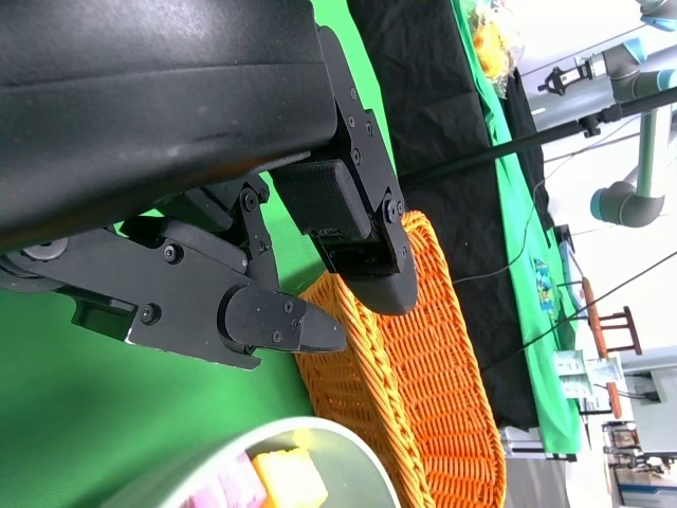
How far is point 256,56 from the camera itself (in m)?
0.070

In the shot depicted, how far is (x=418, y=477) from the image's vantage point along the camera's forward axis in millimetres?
256

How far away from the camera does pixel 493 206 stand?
0.817m

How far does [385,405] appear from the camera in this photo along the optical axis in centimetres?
24.4

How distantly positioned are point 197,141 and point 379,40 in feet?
2.808

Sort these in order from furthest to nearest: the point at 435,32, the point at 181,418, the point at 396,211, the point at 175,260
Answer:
1. the point at 435,32
2. the point at 181,418
3. the point at 396,211
4. the point at 175,260

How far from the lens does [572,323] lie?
1.075 meters

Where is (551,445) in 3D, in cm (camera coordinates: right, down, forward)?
(43.8, 40.4, 87.3)

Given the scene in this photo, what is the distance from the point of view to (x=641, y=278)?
1.657 m

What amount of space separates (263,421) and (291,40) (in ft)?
0.863

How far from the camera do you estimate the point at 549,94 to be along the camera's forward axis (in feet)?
4.425

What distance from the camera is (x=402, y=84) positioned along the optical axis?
2.695 feet

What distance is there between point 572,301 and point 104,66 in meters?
1.352

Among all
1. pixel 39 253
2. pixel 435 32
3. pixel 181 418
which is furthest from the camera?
pixel 435 32

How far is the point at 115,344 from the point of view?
0.216 meters

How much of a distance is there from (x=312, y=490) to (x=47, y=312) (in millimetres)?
157

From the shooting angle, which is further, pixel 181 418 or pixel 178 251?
pixel 181 418

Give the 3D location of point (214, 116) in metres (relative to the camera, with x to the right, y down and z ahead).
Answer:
(-0.020, -0.021, 0.064)

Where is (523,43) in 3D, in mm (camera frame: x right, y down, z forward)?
(380, -451, 879)

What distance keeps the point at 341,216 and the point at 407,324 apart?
0.316 meters

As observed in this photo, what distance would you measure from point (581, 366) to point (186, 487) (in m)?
0.931

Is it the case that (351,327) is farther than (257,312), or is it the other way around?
(351,327)
